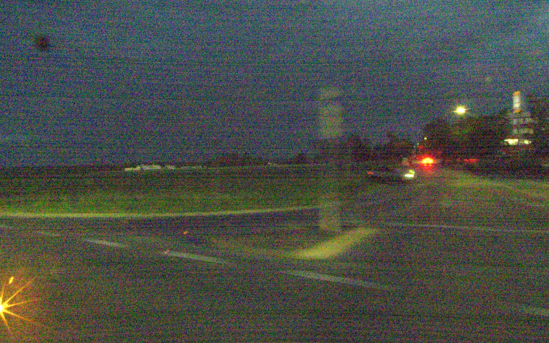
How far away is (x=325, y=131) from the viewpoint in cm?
819

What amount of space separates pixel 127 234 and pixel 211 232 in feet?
7.48

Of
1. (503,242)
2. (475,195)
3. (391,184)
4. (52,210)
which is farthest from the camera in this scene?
(391,184)

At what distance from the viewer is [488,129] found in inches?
1631

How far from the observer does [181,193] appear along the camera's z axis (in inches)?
599

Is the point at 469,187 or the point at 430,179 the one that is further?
the point at 430,179

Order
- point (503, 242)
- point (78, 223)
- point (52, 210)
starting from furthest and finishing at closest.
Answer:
1. point (52, 210)
2. point (78, 223)
3. point (503, 242)

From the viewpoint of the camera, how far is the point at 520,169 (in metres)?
36.8

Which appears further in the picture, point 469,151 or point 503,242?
point 469,151

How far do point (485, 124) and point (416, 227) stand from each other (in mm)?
41732

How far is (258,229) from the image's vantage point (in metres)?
9.35

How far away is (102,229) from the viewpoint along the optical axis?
390 inches

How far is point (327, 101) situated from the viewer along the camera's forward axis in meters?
8.24

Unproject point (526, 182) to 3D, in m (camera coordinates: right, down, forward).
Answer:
(22.30, 0.92, 27.59)

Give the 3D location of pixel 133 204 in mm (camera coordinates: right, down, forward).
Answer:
(-6523, 1461, 15034)

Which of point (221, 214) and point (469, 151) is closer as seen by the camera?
point (221, 214)

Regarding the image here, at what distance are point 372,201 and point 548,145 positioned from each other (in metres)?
84.4

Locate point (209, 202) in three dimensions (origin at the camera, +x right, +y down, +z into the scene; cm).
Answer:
(-304, 140, 1506)

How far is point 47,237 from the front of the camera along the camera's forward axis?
28.3 ft

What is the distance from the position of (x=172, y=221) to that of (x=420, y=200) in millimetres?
13484

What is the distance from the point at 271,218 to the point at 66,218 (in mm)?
8086

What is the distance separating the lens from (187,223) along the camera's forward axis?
1084cm

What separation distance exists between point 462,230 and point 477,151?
137 feet
